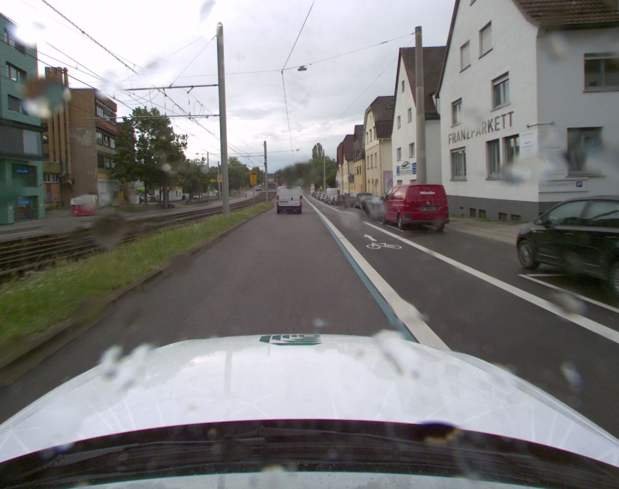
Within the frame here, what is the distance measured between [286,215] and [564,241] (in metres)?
21.6

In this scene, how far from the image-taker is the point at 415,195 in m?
15.3

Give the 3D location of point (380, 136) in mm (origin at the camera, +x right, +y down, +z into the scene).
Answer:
(8170, -12528, 42856)

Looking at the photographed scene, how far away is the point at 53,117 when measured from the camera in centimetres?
4309

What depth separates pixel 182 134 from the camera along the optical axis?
194 ft

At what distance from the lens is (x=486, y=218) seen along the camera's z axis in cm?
1868

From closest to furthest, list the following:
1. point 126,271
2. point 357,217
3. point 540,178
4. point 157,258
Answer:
point 126,271 → point 157,258 → point 540,178 → point 357,217

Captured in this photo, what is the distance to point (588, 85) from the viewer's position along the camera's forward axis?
46.3ft

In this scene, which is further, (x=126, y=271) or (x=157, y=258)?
(x=157, y=258)

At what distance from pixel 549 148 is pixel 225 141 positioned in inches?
570

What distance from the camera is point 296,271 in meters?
7.62

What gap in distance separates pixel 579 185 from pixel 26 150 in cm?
4043

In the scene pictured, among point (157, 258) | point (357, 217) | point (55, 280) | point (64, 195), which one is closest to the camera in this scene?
point (55, 280)

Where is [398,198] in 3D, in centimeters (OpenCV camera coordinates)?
(383, -203, 1647)

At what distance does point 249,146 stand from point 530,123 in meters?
23.8

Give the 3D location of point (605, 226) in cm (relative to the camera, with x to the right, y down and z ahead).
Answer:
(438, -29, 585)

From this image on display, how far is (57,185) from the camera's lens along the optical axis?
44.5 metres

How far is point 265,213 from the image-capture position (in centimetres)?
2880

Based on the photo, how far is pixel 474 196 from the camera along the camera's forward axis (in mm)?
20106

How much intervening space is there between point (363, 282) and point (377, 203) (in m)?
14.6

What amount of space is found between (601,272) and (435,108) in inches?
968

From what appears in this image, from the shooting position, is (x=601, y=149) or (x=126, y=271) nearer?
(x=126, y=271)
